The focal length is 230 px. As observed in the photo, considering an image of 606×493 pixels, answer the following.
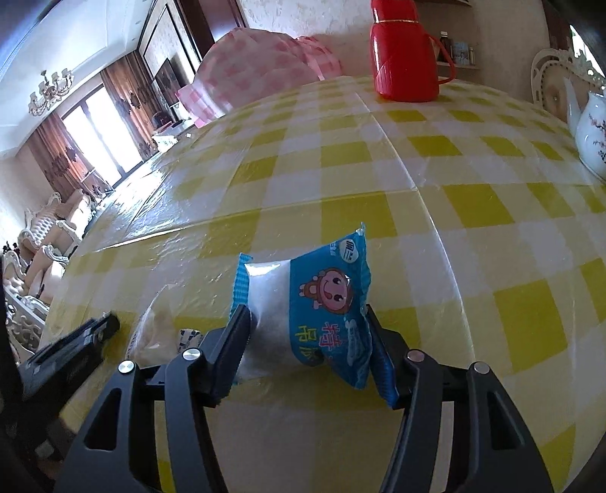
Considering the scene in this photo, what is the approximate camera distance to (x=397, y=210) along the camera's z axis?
6.82 inches

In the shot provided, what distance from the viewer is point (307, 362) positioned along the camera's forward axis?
0.098 metres

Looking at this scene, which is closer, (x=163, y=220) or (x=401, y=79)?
(x=163, y=220)

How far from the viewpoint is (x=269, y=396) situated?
0.108 m

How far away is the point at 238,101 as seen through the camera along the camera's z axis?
0.839 metres

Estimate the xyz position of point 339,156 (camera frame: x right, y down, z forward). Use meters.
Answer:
(0.039, -0.108, 0.248)

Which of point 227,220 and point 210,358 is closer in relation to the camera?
point 210,358

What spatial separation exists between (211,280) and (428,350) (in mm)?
158

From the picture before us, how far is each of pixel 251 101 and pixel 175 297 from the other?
3.192 ft

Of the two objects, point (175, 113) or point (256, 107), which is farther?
point (175, 113)

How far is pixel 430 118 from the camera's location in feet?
0.920

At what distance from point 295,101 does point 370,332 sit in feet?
1.824

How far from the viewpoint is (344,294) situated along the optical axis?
98 mm

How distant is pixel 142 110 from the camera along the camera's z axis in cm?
325.1

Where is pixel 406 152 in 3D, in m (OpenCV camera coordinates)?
(0.113, -0.111, 0.226)

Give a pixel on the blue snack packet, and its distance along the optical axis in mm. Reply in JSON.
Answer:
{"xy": [314, 315], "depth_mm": 97}

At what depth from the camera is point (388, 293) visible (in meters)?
0.132

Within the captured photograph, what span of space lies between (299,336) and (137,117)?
5435 mm
